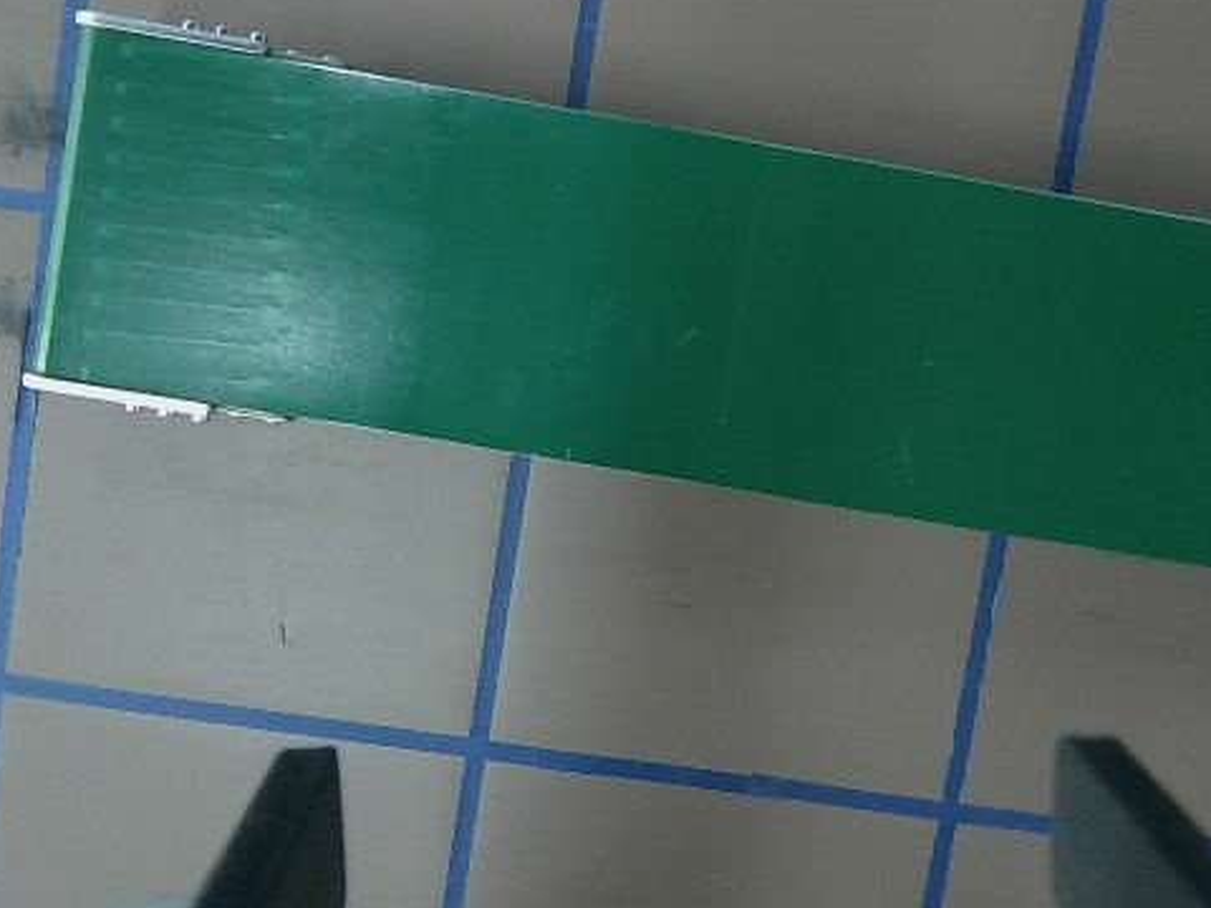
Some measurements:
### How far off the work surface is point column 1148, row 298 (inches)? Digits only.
2.8

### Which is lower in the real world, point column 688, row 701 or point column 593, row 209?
point column 688, row 701

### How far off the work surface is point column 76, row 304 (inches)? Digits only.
2.8

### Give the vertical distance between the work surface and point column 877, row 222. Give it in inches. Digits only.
2.8

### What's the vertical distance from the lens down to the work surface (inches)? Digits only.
22.6

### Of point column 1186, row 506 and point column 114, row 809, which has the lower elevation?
point column 114, row 809

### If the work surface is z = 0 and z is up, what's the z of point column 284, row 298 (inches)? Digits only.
2.8

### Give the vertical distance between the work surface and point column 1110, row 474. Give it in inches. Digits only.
2.8

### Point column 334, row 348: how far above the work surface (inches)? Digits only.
2.8

